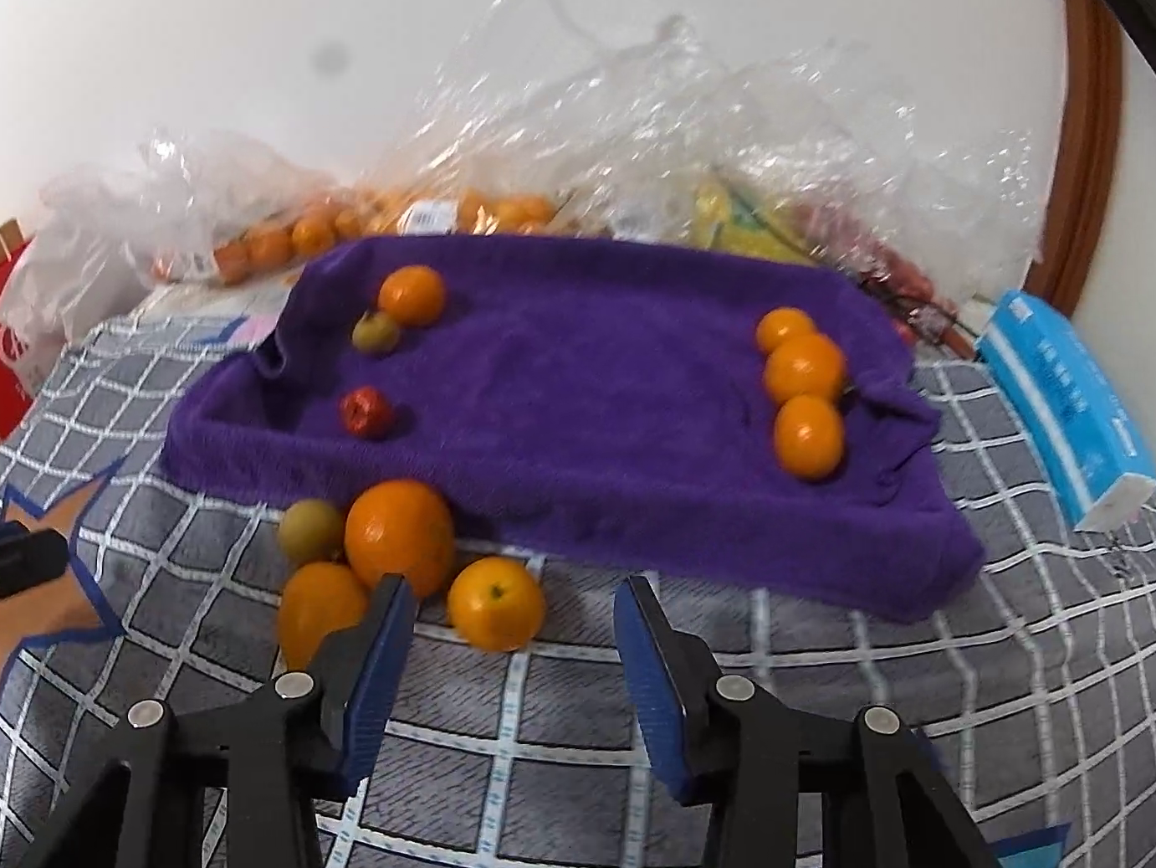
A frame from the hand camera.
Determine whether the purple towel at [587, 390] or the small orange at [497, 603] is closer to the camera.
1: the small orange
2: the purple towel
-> 1
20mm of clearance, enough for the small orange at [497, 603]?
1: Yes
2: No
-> 2
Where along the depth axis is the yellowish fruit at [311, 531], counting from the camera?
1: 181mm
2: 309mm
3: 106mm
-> 1
